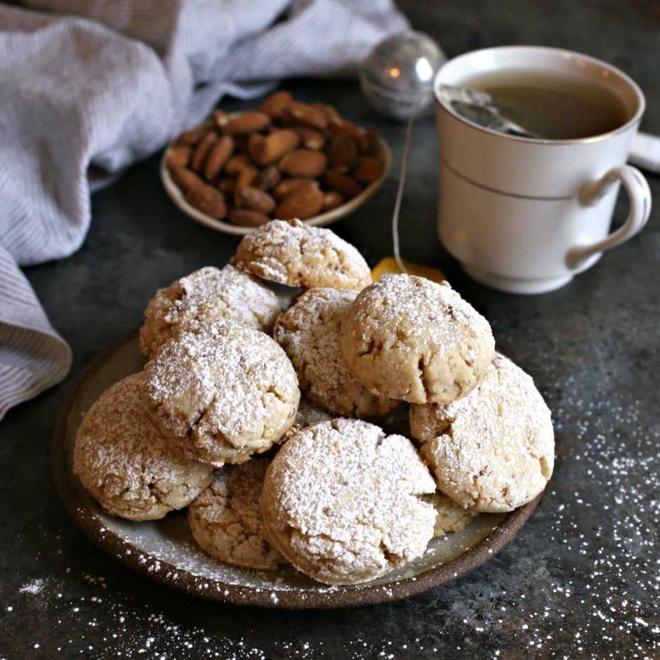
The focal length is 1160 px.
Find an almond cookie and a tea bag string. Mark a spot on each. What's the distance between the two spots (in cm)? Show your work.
Almond cookie: pixel (347, 501), depth ~ 35.6 cm
Tea bag string: pixel (403, 180), depth ~ 50.0 cm
Difference in the image plane ~ 12.0 cm
Depth difference = 50.0 - 35.6 = 14.4 cm
Straight-line distance = sqrt(difference in the image plane**2 + depth difference**2) = sqrt(12.0**2 + 14.4**2) = 18.7 cm
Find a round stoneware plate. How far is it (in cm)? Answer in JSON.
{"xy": [225, 580], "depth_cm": 36.0}
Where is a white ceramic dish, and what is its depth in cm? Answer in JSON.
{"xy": [246, 230], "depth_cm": 49.6}
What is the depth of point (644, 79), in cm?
63.6
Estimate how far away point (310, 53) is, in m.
0.60
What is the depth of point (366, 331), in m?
0.37
